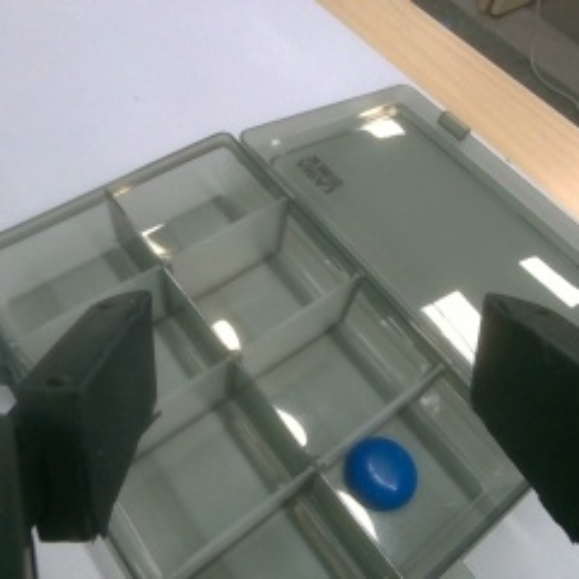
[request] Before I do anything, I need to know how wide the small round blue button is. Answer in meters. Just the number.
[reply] 0.029
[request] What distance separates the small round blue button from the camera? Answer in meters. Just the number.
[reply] 0.206
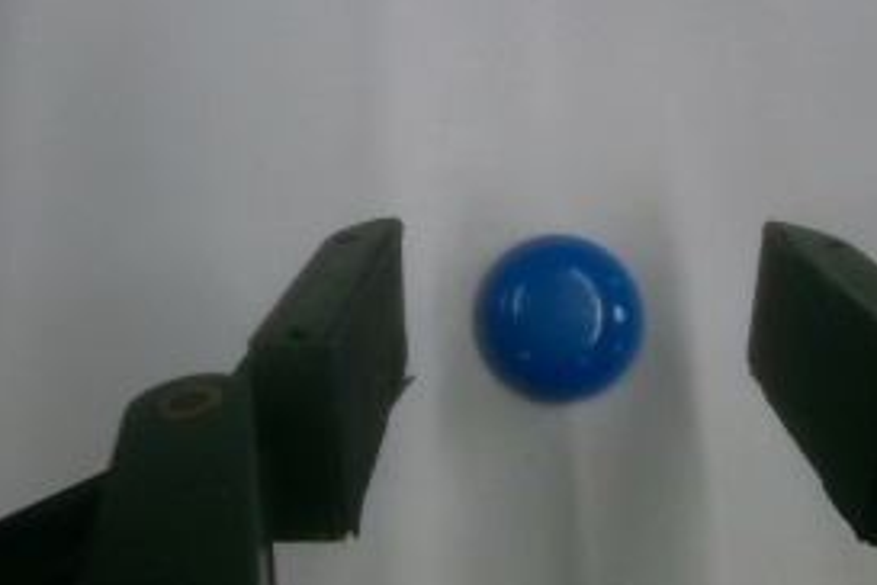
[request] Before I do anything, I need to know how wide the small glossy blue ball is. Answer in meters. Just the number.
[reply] 0.029
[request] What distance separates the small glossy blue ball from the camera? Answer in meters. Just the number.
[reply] 0.122
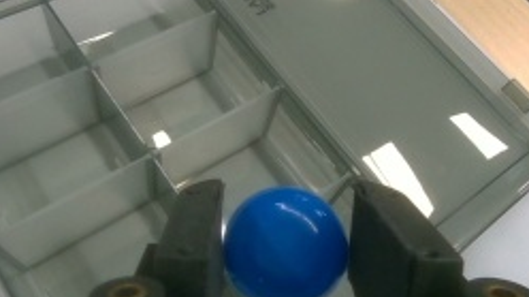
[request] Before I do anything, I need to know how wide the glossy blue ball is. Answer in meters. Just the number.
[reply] 0.025
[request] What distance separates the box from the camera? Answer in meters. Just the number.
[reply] 0.207
